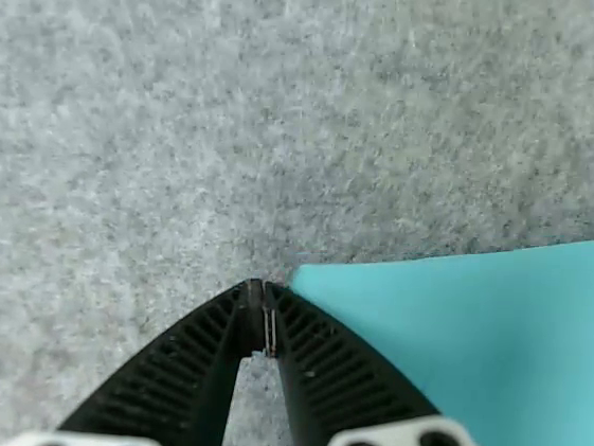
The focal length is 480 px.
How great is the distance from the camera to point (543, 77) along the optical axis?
12.9 cm

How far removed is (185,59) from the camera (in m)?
0.12

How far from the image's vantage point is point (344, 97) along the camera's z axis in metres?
0.12

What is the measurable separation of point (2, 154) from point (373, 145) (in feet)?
0.31

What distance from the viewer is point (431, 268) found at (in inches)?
5.06

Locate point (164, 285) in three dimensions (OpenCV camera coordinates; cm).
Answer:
(-3.5, 1.7, 12.7)

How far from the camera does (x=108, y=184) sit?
0.12 metres

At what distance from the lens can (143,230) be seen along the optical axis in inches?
4.91

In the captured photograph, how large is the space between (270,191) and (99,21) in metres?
0.06

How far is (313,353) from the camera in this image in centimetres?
10.0

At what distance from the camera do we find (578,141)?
0.13m

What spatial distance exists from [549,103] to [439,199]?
0.125 ft

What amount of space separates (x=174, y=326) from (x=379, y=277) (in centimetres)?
5.4

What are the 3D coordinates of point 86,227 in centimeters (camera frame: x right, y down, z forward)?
(-5.5, 0.1, 12.3)

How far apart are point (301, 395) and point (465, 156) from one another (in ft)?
0.25

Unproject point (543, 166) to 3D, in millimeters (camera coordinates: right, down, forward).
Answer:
(66, -15, 132)

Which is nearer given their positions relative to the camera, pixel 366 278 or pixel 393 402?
pixel 393 402

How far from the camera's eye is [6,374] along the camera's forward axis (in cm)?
12.7

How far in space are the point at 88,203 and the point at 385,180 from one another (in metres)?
0.08

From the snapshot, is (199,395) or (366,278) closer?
(199,395)

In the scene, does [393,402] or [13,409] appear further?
[13,409]
